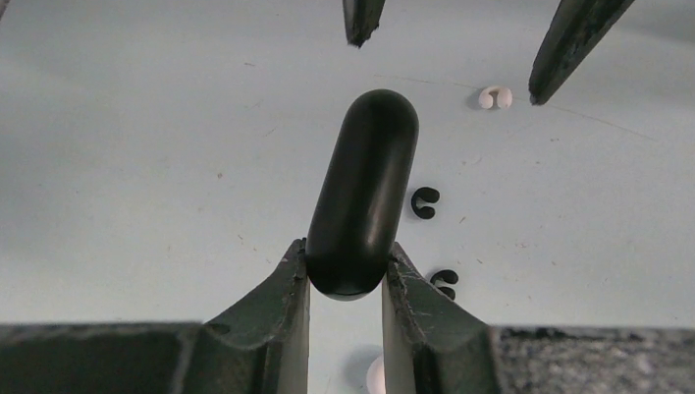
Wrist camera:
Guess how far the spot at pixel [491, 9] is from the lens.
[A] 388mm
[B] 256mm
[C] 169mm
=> [A]
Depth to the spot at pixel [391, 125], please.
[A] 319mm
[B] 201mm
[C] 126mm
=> [C]
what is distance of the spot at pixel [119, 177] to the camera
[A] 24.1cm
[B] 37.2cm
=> [B]
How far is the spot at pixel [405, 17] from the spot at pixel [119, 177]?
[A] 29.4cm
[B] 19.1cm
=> [A]
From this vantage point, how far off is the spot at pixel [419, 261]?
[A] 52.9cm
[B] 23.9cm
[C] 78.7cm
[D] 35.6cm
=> [D]
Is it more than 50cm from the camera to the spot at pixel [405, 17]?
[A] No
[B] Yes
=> [A]
